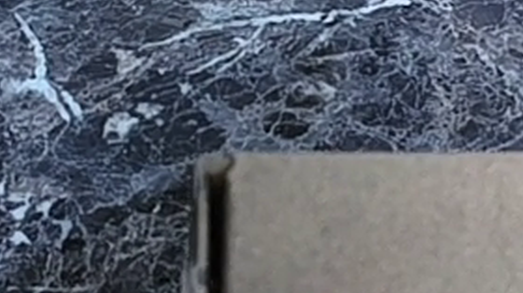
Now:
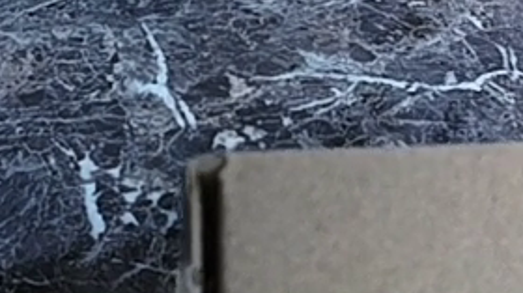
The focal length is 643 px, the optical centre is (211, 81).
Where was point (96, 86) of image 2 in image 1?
out of view
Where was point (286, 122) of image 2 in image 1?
[185, 89]
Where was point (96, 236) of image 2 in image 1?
out of view
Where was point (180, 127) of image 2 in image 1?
[65, 122]
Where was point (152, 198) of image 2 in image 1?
[42, 210]
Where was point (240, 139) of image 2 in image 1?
[133, 120]
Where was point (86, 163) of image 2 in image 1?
out of view
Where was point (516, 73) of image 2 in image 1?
out of view
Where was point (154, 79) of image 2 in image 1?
[32, 73]
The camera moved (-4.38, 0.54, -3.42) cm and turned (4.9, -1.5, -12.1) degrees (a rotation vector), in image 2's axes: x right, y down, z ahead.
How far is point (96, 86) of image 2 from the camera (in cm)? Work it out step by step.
In image 1: out of view, so can't triangulate
Depth ≈ 29.9 cm
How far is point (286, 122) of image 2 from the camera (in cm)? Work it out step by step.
In image 1: (185, 89)
Lens distortion: small
With the camera's turn undone = (185, 89) rotated by (-4.9, 1.5, 12.1) degrees = (195, 140)
Disparity in x = 195 - 286 = -91 px
Pixels from centre = 195 - 211 = -16 px
Depth = (focal length × move right - pixels from centre × move ahead) / disparity = (643 × (-4.38) - (-16) × (-3.42)) / (-91) = (-2816.34 - 54.72) / (-91) = -2871.06 / (-91) = 31.6 cm
